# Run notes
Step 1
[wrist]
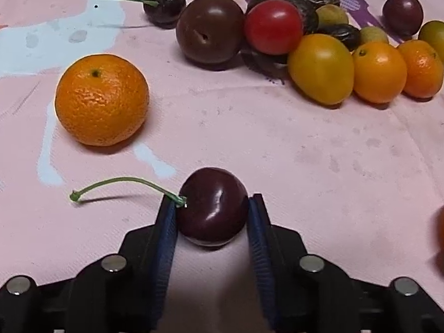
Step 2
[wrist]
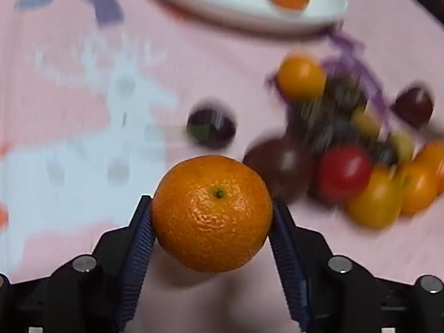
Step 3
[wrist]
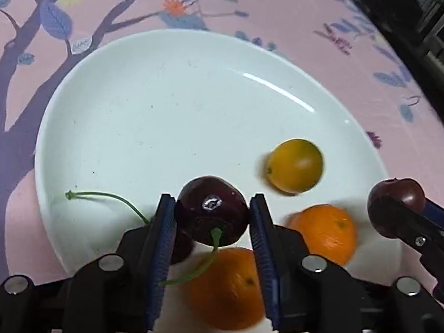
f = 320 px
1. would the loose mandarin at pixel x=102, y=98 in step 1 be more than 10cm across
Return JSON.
{"result": false}
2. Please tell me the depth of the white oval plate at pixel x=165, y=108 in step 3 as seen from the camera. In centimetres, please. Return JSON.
{"result_cm": 22.8}
